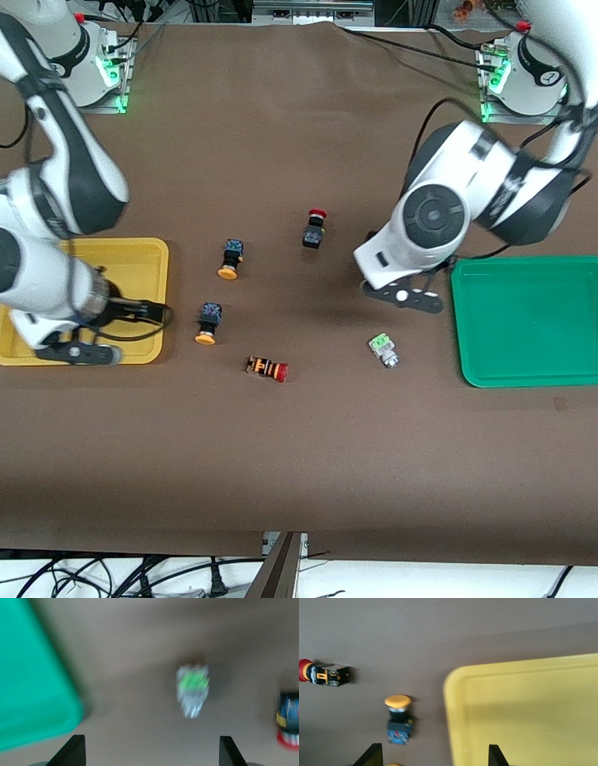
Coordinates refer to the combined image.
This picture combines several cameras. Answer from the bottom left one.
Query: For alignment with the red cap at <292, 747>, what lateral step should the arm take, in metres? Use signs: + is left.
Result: -0.194
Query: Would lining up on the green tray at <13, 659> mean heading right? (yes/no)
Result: no
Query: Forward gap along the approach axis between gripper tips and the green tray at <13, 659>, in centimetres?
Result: 15.0
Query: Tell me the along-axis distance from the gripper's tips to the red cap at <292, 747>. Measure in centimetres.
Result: 16.1
